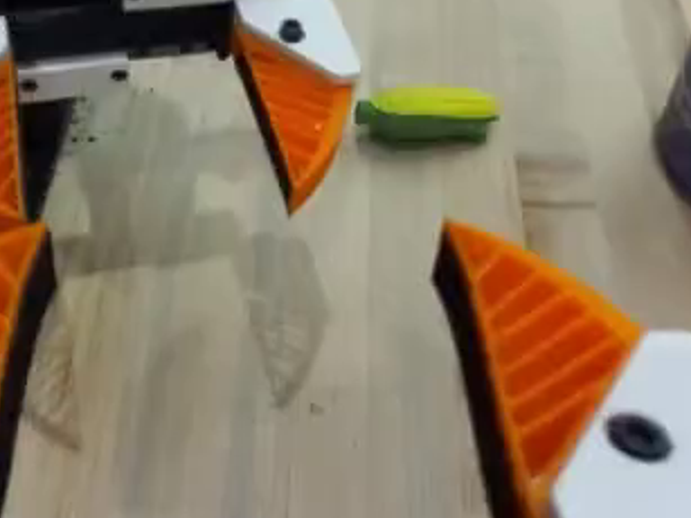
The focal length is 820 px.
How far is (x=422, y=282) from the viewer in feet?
1.582

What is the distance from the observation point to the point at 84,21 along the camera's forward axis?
332 millimetres

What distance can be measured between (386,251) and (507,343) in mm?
349

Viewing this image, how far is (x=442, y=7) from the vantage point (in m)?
0.628

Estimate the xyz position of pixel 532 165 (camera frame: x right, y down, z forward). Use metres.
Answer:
(0.117, -0.060, 0.544)

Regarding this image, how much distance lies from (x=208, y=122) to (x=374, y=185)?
118 millimetres

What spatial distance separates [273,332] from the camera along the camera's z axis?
0.451 m

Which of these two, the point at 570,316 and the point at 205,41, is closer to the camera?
the point at 570,316

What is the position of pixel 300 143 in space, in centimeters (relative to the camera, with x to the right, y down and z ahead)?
(-1.7, -4.4, 31.2)

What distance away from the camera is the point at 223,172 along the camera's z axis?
1.684ft

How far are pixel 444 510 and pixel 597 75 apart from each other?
0.339 m

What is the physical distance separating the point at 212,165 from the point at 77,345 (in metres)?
0.149

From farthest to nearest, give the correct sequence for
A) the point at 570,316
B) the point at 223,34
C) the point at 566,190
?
the point at 566,190 > the point at 223,34 > the point at 570,316

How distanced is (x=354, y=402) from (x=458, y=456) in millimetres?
56

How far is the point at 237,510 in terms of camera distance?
0.392m

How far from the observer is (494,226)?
511mm

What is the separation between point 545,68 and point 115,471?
0.402 meters

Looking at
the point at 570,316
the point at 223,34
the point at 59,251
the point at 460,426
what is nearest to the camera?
the point at 570,316

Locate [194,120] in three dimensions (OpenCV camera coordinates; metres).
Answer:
(-0.100, -0.092, 0.537)

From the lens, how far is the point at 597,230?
20.43 inches

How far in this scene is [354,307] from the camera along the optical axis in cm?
46.6

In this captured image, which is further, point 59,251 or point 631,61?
point 631,61

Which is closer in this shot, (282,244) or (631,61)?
(282,244)
